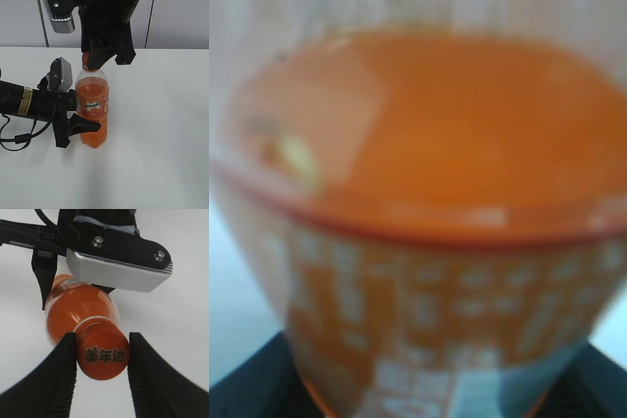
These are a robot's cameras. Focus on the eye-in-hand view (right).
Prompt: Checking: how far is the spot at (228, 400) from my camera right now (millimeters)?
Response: 72 mm

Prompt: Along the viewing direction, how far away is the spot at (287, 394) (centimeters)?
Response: 7.6 cm

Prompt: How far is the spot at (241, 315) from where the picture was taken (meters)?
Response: 0.186 m

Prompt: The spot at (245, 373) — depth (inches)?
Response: 3.1 in

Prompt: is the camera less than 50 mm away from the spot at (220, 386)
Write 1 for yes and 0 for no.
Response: 0

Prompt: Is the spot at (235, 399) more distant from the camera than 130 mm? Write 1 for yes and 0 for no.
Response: 0

